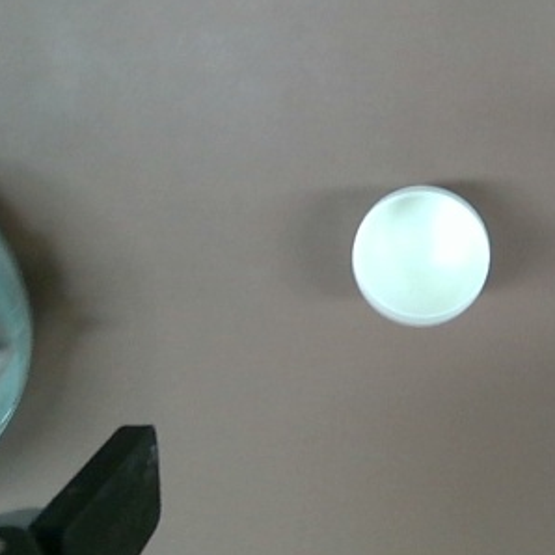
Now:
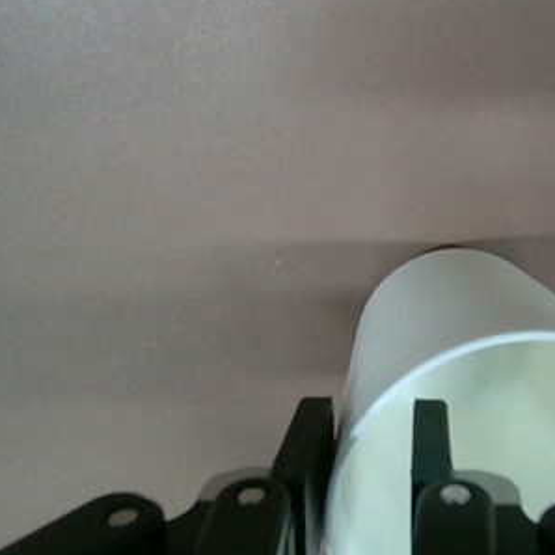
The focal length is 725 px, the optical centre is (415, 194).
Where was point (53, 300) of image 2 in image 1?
[245, 218]
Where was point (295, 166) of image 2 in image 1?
[352, 154]
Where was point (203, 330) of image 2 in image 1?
[311, 230]
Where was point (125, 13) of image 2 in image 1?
[281, 91]
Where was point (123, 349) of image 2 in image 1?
[275, 240]
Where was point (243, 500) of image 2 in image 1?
on the gripper
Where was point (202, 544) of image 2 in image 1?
on the gripper
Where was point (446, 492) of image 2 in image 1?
on the gripper
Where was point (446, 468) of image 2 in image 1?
on the gripper
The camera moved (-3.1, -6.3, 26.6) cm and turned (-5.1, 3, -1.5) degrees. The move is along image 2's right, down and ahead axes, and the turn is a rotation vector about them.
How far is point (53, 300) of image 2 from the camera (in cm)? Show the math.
Match in image 1: (245, 218)
Lens distortion: small
With the camera's turn undone = (245, 218) rotated by (5.1, -3, 1.5) degrees = (204, 148)
Disparity in y = 148 - 300 = -152 px
Pixels from centre = 148 - 194 = -46 px
Depth = (focal length · move down - pixels from centre · move ahead) / disparity = (725 · (-6.3) - (-46) · 26.6) / (-152) = (-4567.5 - (-1223.6)) / (-152) = -3343.9 / (-152) = 22.0 cm
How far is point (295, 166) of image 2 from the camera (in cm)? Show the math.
Match in image 1: (352, 154)
Lens distortion: small
With the camera's turn undone = (352, 154) rotated by (5.1, -3, 1.5) degrees = (315, 86)
Disparity in y = 86 - 166 = -80 px
Pixels from centre = 86 - 194 = -108 px
Depth = (focal length · move down - pixels from centre · move ahead) / disparity = (725 · (-6.3) - (-108) · 26.6) / (-80) = (-4567.5 - (-2872.8)) / (-80) = -1694.7 / (-80) = 21.2 cm
